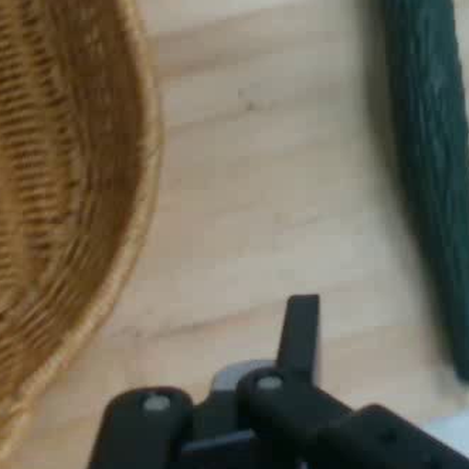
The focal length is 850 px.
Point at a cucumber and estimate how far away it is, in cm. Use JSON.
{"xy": [425, 81], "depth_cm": 39.8}
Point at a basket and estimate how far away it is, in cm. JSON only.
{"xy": [51, 182], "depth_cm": 40.4}
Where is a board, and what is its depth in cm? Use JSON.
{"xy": [264, 111], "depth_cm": 42.3}
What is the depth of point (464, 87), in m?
0.41
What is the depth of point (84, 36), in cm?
40.5
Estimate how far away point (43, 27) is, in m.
0.42
